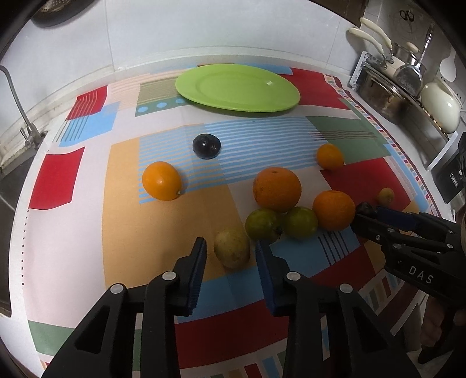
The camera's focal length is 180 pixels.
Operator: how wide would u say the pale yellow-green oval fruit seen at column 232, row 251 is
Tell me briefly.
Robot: Best guess: 1.0 in.
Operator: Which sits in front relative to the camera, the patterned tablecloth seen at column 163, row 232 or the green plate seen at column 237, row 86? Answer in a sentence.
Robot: That's the patterned tablecloth.
